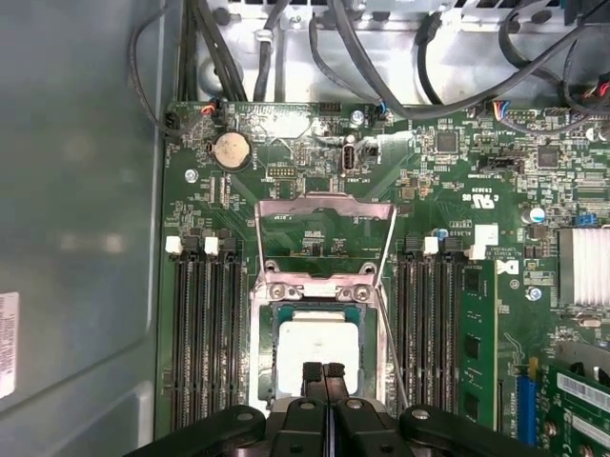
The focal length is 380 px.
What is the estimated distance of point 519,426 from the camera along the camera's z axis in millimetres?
205

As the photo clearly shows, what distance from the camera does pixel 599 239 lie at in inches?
8.00

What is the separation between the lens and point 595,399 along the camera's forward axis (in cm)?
15.9

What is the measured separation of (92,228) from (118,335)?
0.054 meters

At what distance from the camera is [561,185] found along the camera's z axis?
0.214 meters

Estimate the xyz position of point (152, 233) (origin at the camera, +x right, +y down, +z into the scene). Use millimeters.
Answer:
(-82, 1, 208)

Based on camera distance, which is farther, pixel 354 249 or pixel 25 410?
pixel 354 249

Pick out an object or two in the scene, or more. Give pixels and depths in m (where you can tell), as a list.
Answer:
- thin locking lever (394, 352): 0.207 m
- cpu cover (323, 202)

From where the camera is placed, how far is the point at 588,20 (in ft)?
0.560

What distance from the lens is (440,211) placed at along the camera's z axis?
0.703 feet

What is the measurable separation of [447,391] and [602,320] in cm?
9.7

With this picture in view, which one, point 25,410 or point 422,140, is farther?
point 422,140

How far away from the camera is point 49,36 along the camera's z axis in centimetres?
12.0

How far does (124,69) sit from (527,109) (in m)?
0.217

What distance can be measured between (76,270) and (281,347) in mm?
107

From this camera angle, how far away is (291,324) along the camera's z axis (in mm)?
203

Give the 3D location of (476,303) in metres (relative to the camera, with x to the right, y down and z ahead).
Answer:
(0.088, 0.036, 0.192)

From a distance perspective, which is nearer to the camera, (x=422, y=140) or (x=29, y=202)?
(x=29, y=202)
